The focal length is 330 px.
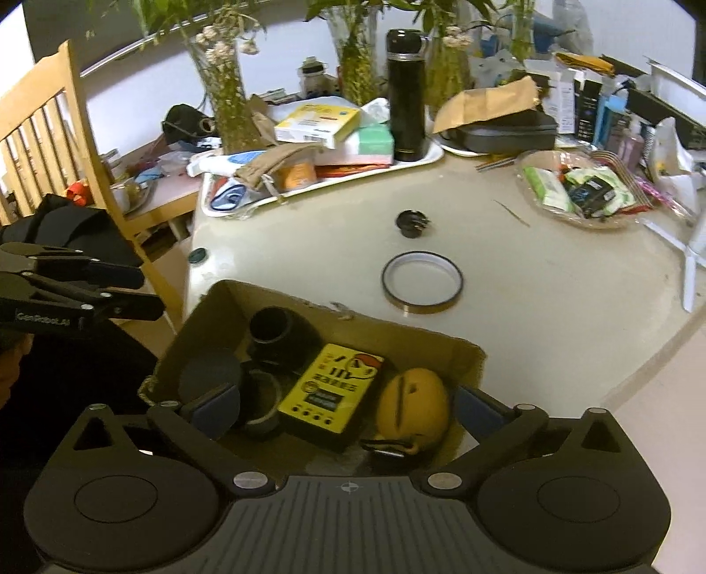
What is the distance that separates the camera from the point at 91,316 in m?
0.142

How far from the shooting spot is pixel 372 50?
48.3cm

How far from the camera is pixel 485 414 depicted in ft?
0.321

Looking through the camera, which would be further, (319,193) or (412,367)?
(319,193)

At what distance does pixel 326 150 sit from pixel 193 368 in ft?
1.330

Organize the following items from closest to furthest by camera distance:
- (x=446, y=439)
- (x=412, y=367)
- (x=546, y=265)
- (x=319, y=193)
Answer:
(x=446, y=439) < (x=412, y=367) < (x=546, y=265) < (x=319, y=193)

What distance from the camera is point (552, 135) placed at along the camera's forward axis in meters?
0.472

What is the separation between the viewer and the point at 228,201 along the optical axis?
0.446m

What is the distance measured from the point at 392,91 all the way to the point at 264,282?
0.371 meters

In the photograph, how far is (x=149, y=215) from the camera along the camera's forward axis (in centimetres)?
74.9

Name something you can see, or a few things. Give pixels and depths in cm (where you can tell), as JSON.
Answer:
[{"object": "table", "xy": [552, 309], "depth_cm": 31.8}, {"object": "tape ring", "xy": [422, 283]}, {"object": "cardboard box", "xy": [415, 336], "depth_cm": 23.8}]

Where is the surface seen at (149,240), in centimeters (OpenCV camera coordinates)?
(-61.4, -20.3, 86.4)

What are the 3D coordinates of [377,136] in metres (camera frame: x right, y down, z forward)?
(0.045, -0.281, 0.494)

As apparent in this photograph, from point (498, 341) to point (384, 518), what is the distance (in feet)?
0.961

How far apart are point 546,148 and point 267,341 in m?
0.593

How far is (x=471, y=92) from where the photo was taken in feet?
1.560

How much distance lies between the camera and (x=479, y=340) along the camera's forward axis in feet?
1.010

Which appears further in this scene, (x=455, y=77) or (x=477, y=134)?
(x=455, y=77)
